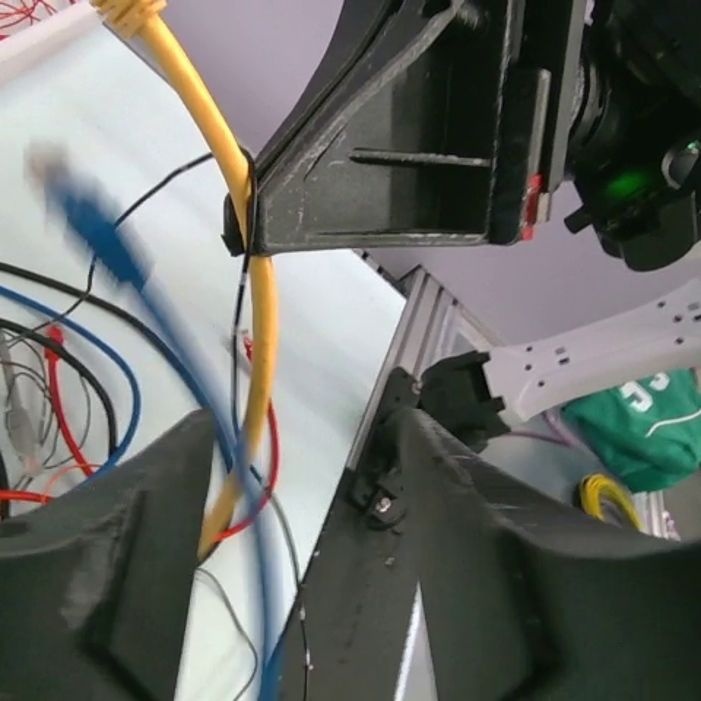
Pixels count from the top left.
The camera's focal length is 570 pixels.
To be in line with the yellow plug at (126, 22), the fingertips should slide 4 cm to the left.
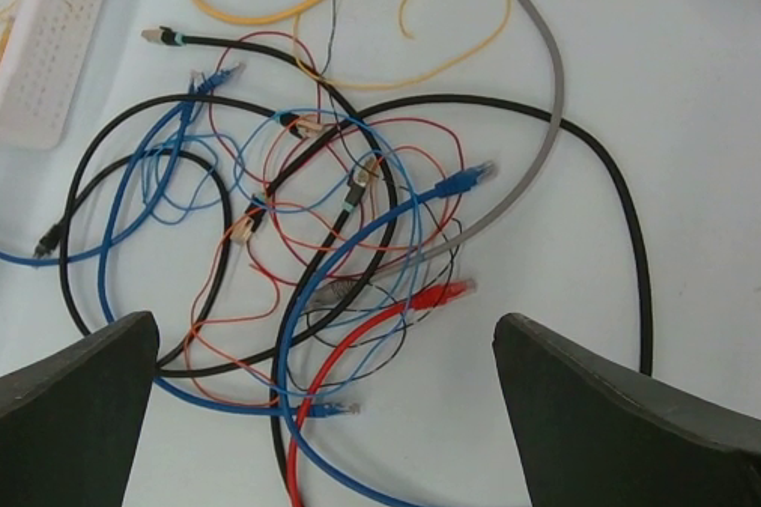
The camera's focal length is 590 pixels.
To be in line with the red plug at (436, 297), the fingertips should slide 7 cm to the right.
